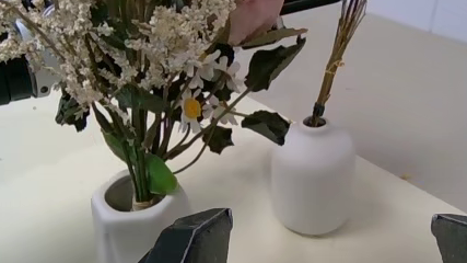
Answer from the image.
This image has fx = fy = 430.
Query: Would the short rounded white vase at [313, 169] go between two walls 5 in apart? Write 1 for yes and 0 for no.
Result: 1
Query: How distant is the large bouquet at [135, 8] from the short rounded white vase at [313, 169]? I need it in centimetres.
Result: 20.3 cm
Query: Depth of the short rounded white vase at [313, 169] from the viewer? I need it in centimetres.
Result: 33.9 cm
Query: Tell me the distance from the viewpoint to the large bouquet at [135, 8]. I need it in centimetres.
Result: 15.7 cm
